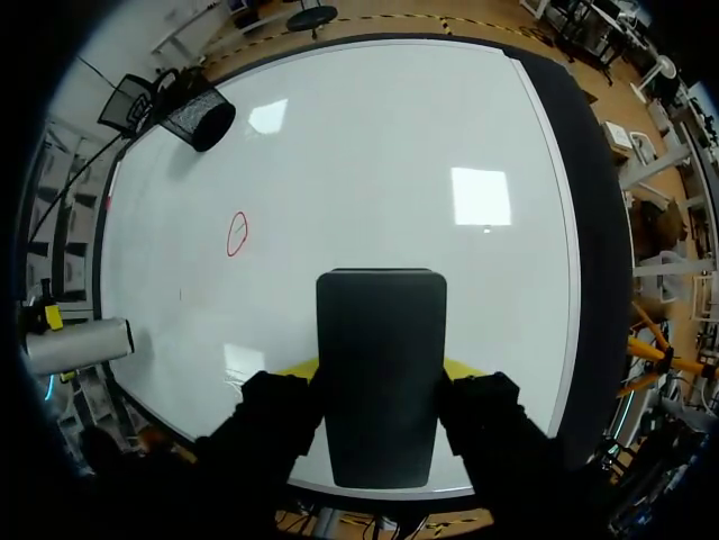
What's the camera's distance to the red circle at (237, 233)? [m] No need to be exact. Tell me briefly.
The range from the camera to the red circle at (237, 233) is 0.21 m.

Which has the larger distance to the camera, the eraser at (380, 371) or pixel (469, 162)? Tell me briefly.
Between the eraser at (380, 371) and pixel (469, 162), the more distant from the lens is pixel (469, 162).

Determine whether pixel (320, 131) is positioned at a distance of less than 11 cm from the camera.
No

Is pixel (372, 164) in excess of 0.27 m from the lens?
No

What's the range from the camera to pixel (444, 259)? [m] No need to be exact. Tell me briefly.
Pixel (444, 259) lies at roughly 0.19 m from the camera.

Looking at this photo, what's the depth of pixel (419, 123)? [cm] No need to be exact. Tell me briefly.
Pixel (419, 123) is at a depth of 20 cm.

